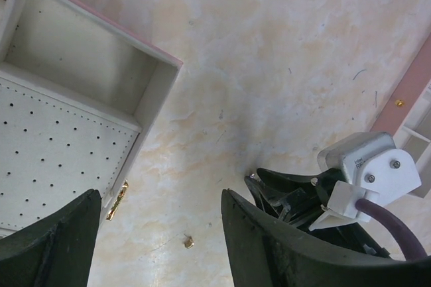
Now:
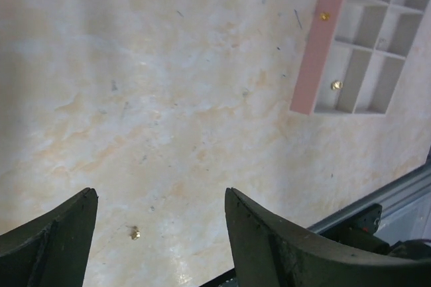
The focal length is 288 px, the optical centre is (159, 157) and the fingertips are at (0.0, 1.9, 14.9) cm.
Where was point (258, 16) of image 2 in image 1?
[346, 88]
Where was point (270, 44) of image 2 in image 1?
[348, 113]
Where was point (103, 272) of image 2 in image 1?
[150, 269]
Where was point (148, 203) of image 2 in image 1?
[208, 219]
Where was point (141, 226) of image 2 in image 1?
[195, 238]
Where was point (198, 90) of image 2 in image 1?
[281, 136]
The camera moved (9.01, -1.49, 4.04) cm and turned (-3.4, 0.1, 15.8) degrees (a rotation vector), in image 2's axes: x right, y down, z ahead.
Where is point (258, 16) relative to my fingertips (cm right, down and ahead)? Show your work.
In image 1: (346, 88)
Lens distortion: small
Corrected for the turn = (346, 88) rotated by (3.4, -0.1, -15.8) degrees = (321, 20)
Disparity in x = 321 - 258 = 63 px
Pixels from centre = 321 - 159 = 162 px
Depth = (focal length * move right - pixels from centre * move ahead) / disparity = (288 * 9.01 - 162 * 4.04) / 63 = (2594.88 - 654.48) / 63 = 1940.4 / 63 = 30.8 cm
Right of the camera: about 10.7 cm
Down from the camera: about -15.3 cm
Offset = (right, down, depth) - fingertips = (10.7, -15.3, 30.8) - (0.0, 1.9, 14.9) = (10.7, -17.2, 15.9) cm
Between the fingers? no
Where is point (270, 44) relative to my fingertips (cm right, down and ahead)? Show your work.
In image 1: (348, 113)
Lens distortion: small
Corrected for the turn = (348, 113) rotated by (3.4, -0.1, -15.8) degrees = (329, 45)
Disparity in x = 329 - 270 = 59 px
Pixels from centre = 329 - 159 = 170 px
Depth = (focal length * move right - pixels from centre * move ahead) / disparity = (288 * 9.01 - 170 * 4.04) / 59 = (2594.88 - 686.8) / 59 = 1908.08 / 59 = 32.3 cm
Right of the camera: about 12.5 cm
Down from the camera: about -12.8 cm
Offset = (right, down, depth) - fingertips = (12.5, -12.8, 32.3) - (0.0, 1.9, 14.9) = (12.5, -14.7, 17.4) cm
Between the fingers? no
